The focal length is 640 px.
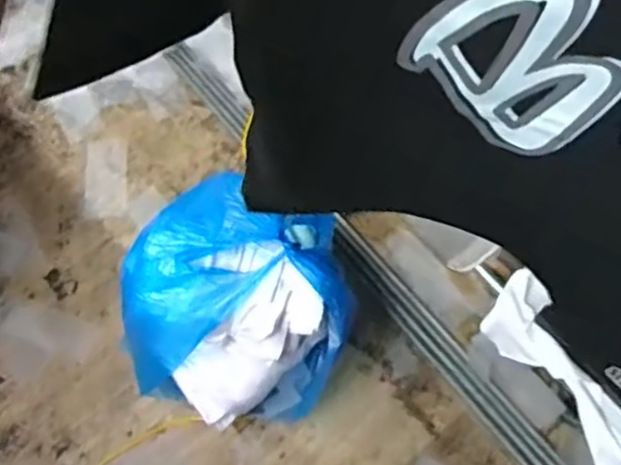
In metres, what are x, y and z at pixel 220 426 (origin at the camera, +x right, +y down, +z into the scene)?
(-0.202, 0.437, 1.451)

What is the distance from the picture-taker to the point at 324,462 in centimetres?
150.3

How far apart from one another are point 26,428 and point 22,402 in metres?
0.069

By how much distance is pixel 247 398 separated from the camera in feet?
4.702

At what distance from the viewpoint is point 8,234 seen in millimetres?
1762

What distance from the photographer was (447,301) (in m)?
1.683

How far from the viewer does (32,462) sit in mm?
1499

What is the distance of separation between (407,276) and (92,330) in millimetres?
827

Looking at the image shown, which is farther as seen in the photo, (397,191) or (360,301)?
(360,301)

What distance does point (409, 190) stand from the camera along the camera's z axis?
72.4cm

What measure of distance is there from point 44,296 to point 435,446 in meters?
1.065

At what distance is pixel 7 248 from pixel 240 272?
82.6 cm

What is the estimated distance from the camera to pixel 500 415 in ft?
5.080

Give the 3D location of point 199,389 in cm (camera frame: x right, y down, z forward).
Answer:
(-24.7, 34.7, 142.7)

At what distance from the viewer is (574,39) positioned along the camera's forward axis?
0.329 meters

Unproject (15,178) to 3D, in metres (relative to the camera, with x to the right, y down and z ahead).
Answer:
(-0.849, -0.154, 1.842)

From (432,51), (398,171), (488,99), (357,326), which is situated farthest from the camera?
(357,326)

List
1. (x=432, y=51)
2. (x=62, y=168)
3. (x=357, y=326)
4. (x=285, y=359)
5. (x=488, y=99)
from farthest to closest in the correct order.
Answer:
(x=62, y=168)
(x=357, y=326)
(x=285, y=359)
(x=488, y=99)
(x=432, y=51)

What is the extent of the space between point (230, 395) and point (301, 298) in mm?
286

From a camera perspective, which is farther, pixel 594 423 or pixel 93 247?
pixel 93 247

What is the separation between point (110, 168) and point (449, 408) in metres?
1.144

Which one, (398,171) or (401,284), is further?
(401,284)

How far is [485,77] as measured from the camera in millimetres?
385
